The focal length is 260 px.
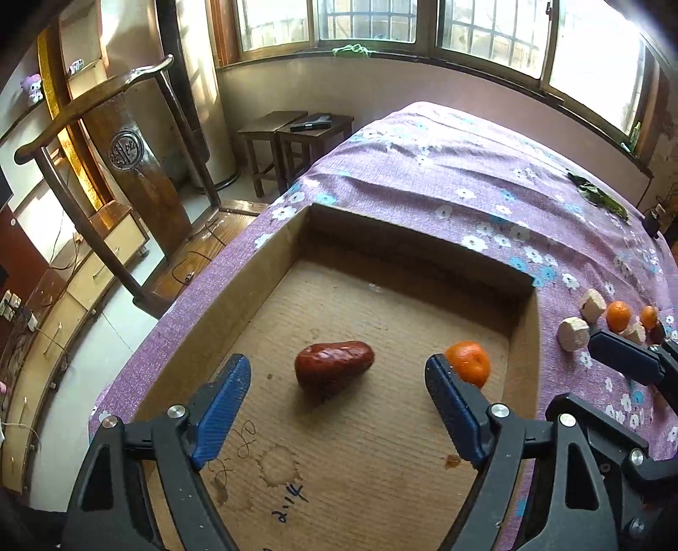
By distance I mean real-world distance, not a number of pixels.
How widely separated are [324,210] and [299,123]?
3.989 feet

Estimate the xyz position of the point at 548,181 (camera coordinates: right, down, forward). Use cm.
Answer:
(38.9, -19.4, 33.7)

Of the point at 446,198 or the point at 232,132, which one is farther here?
the point at 232,132

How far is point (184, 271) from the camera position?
55.3 cm

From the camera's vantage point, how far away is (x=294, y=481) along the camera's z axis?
0.118m

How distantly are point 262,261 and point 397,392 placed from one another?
0.131 meters

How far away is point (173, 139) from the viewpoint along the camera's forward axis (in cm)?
128.0

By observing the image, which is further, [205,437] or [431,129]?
[431,129]

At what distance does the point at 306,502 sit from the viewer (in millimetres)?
109

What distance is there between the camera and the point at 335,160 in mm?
321

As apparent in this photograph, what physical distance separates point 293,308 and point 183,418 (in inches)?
5.24

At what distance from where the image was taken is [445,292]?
0.200 m

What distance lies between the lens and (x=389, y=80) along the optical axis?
97.7 centimetres

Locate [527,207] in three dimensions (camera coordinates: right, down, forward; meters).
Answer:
(0.266, -0.110, 0.283)

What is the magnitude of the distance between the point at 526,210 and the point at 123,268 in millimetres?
780

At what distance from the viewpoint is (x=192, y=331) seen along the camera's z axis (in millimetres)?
141

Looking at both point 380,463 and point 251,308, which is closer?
point 380,463

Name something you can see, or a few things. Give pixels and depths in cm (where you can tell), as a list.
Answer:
- red date (334, 368): 13.8 cm
- shallow cardboard box (271, 271): 19.8 cm
- mandarin (468, 369): 13.5 cm
- wooden chair (126, 161)
